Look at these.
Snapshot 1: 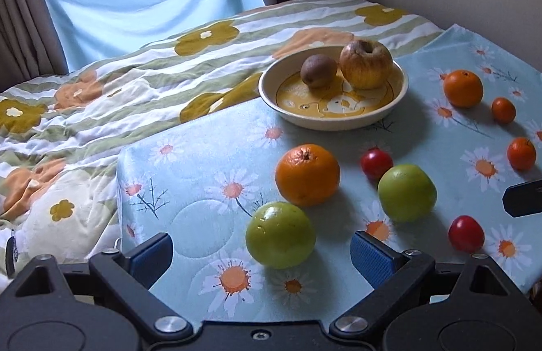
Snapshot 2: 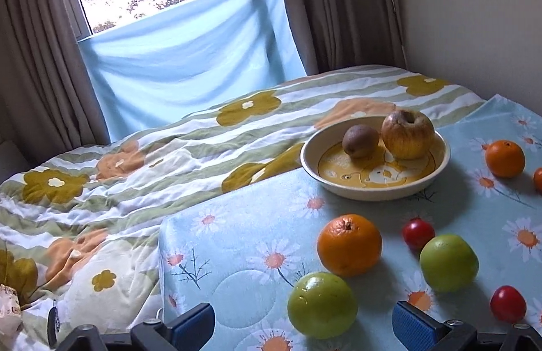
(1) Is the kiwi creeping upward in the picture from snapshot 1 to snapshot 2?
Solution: no
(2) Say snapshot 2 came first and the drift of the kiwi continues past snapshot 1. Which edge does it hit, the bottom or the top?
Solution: the top
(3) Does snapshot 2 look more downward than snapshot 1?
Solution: no
